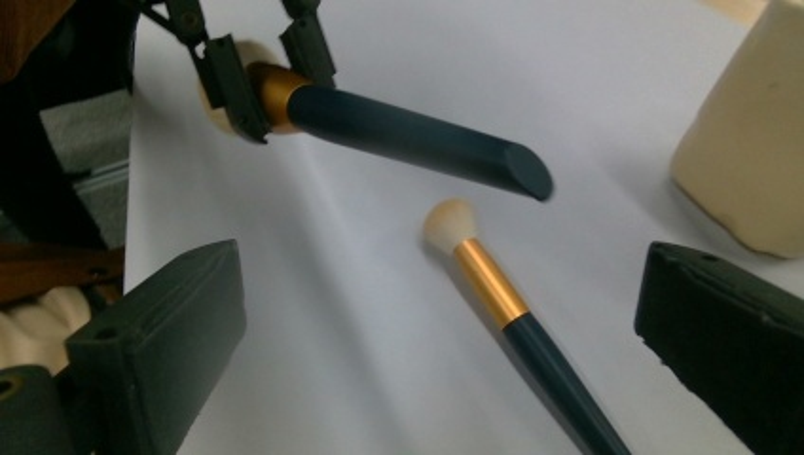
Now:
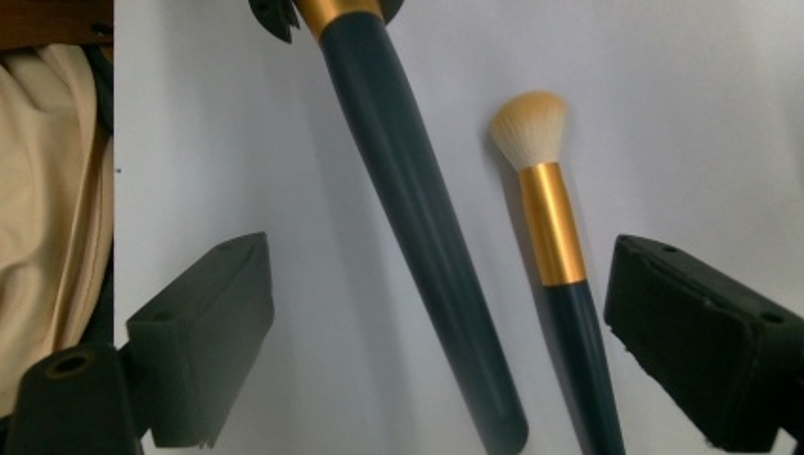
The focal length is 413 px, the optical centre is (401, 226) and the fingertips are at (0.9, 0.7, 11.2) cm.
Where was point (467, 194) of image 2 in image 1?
[421, 286]
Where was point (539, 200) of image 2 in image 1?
[472, 265]
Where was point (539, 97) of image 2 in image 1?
[448, 200]
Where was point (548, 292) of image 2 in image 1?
[507, 333]
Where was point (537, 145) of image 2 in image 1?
[457, 228]
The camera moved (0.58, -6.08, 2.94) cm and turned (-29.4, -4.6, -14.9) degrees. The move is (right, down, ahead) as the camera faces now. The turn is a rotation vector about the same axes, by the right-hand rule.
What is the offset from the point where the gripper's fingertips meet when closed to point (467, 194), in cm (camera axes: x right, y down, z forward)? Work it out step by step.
In image 1: (421, 286)
Lens distortion: small
With the camera's turn undone = (421, 286) rotated by (29.4, 4.6, 14.9) degrees = (469, 77)
Shift in y = 77 - 194 = -117 px
Pixels from centre = 77 - 226 = -149 px
Depth = (focal length * move down - pixels from centre * move ahead) / shift = (413 * (-6.08) - (-149) * 2.94) / (-117) = (-2511.04 - (-438.06)) / (-117) = -2072.98 / (-117) = 17.7 cm
Right of the camera = (x - centre x) * depth / focal length = (467 - 401) * 17.7 / 413 = 2.8 cm
Down from the camera = (y - centre y) * depth / focal length = (194 - 226) * 17.7 / 413 = -1.4 cm
Offset = (right, down, depth) - fingertips = (2.8, -1.4, 17.7) - (0.9, 0.7, 11.2) = (1.9, -2.1, 6.5) cm
If I closed now, would that point be between the fingertips? no
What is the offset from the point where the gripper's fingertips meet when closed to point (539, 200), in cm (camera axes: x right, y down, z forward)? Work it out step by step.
In image 1: (472, 265)
Lens distortion: small
With the camera's turn undone = (472, 265) rotated by (29.4, 4.6, 14.9) degrees = (530, 68)
Shift in y = 68 - 200 = -132 px
Pixels from centre = 68 - 226 = -158 px
Depth = (focal length * move down - pixels from centre * move ahead) / shift = (413 * (-6.08) - (-158) * 2.94) / (-132) = (-2511.04 - (-464.52)) / (-132) = -2046.52 / (-132) = 15.5 cm
Right of the camera = (x - centre x) * depth / focal length = (539 - 401) * 15.5 / 413 = 5.2 cm
Down from the camera = (y - centre y) * depth / focal length = (200 - 226) * 15.5 / 413 = -1.0 cm
Offset = (right, down, depth) - fingertips = (5.2, -1.0, 15.5) - (0.9, 0.7, 11.2) = (4.3, -1.7, 4.3) cm
If I closed now, would that point be between the fingertips? no
